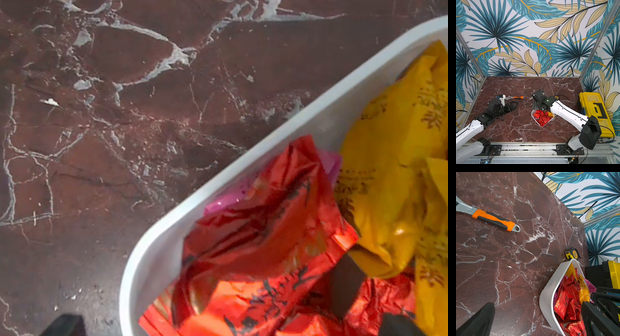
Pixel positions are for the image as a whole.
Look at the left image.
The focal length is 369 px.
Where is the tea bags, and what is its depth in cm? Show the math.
Location: (282, 270)
Edge pixels: (201, 219), (298, 301)
Size in the image = sqrt((298 - 201)^2 + (301 - 219)^2) = 127 px
Physical size ≈ 5.9 cm
Distance = focal length * physical size / size in the image = 369 * 5.9 / 127 = 17.1 cm
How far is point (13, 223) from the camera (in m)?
0.268
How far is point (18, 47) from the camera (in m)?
0.274
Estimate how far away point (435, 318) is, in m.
0.143
